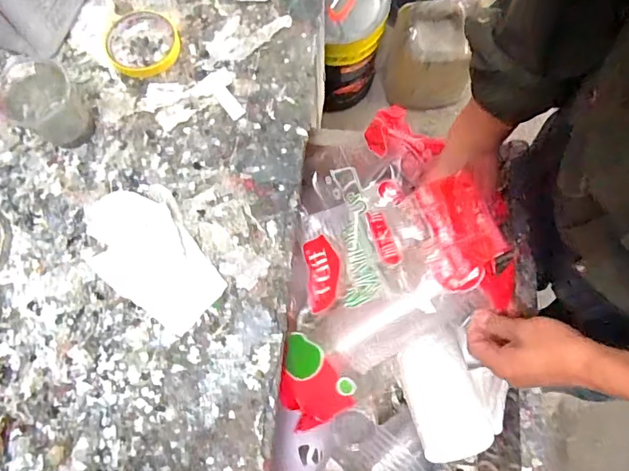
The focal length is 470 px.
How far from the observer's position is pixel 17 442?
0.46m

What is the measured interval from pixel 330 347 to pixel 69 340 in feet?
0.90

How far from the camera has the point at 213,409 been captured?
468mm

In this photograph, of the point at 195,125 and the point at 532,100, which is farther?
the point at 195,125

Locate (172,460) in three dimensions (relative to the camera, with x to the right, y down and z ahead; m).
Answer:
(-0.136, 0.215, 0.456)

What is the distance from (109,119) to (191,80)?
10.4 cm

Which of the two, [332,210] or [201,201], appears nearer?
[201,201]

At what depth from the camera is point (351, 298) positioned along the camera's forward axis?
48.7 centimetres

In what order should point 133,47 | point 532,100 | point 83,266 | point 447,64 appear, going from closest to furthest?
point 532,100
point 83,266
point 133,47
point 447,64

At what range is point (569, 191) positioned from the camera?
382mm

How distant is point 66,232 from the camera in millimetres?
503

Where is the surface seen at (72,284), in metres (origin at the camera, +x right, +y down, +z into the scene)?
(-0.250, 0.050, 0.489)

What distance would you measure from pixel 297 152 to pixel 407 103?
0.89 m

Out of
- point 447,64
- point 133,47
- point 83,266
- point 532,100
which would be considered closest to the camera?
point 532,100

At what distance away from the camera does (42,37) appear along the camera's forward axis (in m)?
0.54

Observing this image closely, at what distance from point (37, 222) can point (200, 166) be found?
0.599 ft

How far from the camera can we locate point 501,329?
0.47 m

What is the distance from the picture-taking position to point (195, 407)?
46.7 cm

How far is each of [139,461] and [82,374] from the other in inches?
4.01

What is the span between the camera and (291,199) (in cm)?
52.8

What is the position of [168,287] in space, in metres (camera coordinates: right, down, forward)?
(-0.150, 0.053, 0.488)

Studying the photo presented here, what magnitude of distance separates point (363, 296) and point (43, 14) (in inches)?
18.42

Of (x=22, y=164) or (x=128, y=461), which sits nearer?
(x=128, y=461)
